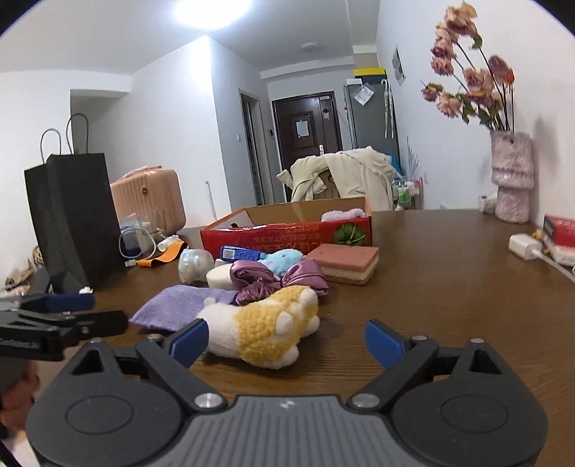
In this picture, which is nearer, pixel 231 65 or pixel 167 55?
pixel 167 55

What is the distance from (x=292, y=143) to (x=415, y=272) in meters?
4.785

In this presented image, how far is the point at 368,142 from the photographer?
2.825 m

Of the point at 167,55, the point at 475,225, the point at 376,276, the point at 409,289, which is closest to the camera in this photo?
the point at 409,289

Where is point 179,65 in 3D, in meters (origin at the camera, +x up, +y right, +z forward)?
(2.375, -1.352, 2.428)

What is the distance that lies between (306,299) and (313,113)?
16.069 ft

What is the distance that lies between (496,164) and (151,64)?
12.595ft

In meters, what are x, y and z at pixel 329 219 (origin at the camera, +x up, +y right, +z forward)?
(0.088, 0.089, 0.588)

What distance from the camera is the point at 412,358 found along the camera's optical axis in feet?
0.253

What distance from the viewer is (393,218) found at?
659 millimetres

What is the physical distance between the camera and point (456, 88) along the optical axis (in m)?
0.830

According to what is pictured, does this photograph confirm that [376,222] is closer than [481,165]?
Yes

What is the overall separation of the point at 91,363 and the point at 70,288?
1.944 ft

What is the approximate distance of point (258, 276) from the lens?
12.66 inches

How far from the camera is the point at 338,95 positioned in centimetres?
407.3

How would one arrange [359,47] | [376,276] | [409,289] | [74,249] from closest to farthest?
1. [409,289]
2. [376,276]
3. [74,249]
4. [359,47]

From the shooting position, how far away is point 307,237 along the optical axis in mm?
455

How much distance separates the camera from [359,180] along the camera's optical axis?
1.201 m

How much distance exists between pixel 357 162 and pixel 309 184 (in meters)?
0.259

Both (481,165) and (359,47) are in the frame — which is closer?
(481,165)

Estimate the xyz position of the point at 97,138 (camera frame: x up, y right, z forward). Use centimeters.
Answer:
(184.4, -294.5, 301.1)

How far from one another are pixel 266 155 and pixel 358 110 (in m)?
1.942

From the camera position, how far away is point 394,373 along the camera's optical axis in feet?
0.227
